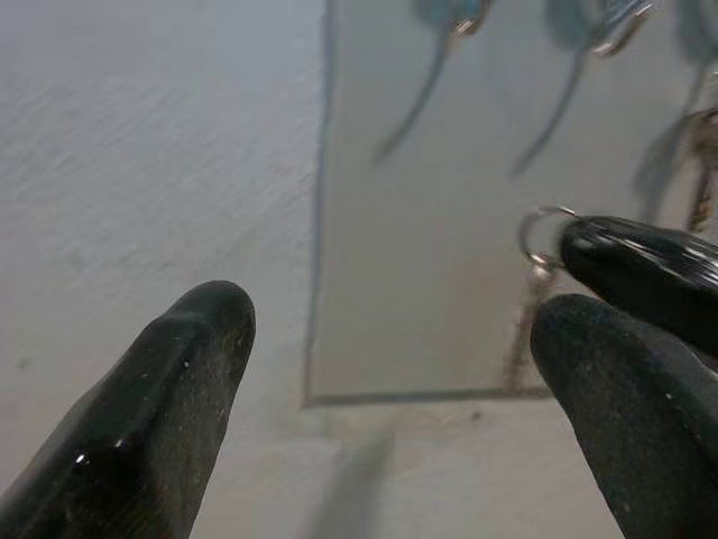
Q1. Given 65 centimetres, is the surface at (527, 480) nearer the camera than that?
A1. Yep.

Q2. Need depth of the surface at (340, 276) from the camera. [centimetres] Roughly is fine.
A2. 20 centimetres.

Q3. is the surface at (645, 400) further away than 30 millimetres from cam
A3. Yep.

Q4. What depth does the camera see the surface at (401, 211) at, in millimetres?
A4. 196 millimetres.

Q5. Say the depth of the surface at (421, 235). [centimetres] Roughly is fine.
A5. 20 centimetres.

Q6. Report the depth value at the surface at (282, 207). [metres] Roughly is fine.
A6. 0.19 metres.

